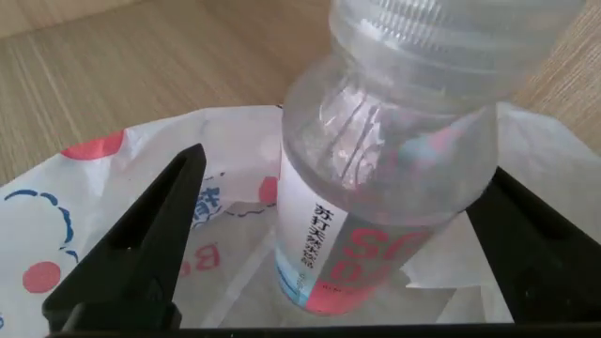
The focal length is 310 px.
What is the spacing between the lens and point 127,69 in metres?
0.30

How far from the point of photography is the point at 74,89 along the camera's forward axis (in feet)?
0.91

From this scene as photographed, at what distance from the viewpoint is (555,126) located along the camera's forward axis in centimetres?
23.9

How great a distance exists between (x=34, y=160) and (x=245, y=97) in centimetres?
17.3

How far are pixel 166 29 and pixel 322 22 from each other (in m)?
0.18

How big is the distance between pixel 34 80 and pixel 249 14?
231 millimetres

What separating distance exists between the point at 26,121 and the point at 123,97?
7.6 centimetres

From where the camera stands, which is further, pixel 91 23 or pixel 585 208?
pixel 91 23

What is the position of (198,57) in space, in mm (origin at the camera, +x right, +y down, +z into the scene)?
(-105, -115, 318)

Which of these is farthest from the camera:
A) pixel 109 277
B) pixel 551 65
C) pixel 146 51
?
pixel 146 51

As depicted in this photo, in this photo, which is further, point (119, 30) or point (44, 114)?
point (119, 30)

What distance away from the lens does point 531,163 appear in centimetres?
26.5

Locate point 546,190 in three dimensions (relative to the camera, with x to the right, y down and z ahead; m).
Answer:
(0.212, 0.019, 0.262)

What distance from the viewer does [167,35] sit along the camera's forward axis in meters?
0.34

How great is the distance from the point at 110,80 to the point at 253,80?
5.26 inches

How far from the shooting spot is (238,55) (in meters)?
0.33

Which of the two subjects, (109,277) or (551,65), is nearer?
(109,277)

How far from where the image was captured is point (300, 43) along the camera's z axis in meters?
0.35

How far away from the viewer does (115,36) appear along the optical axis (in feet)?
1.08

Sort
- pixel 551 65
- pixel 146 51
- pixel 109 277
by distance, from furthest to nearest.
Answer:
pixel 146 51, pixel 551 65, pixel 109 277

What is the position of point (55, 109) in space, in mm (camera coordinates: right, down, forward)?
(-210, -51, 263)

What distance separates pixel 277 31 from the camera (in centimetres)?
35.7

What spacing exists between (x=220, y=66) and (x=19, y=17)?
22.3cm
